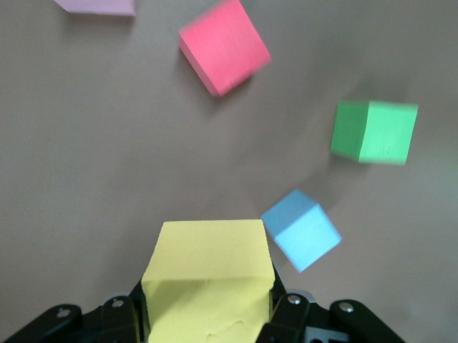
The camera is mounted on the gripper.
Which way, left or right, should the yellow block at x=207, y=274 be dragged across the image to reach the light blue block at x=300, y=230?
right

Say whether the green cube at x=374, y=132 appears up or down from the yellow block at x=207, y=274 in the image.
up

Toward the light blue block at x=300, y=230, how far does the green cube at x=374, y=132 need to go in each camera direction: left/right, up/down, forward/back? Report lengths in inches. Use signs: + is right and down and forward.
(-3.0, +4.2, +0.5)

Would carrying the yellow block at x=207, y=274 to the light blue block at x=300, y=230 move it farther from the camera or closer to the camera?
farther

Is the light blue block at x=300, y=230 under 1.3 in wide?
No

